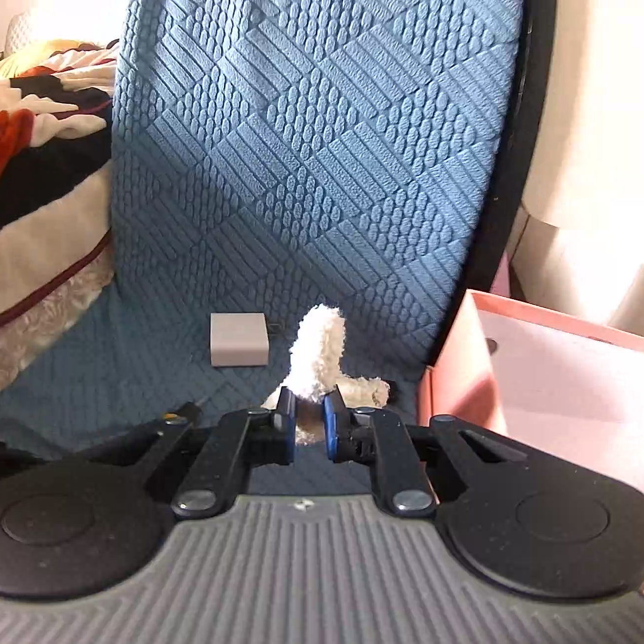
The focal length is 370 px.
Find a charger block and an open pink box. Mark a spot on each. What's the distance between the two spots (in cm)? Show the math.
Charger block: at (240, 339), depth ≈ 32.1 cm
Open pink box: at (562, 376), depth ≈ 28.0 cm
Difference in the image plane ≈ 30.4 cm
Depth difference = 32.1 - 28.0 = 4.1 cm
Total distance = sqrt(difference in the image plane^2 + depth difference^2) = sqrt(30.4^2 + 4.1^2) = 30.7 cm
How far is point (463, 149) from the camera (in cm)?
24.0
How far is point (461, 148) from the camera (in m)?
0.240
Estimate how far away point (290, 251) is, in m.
0.326
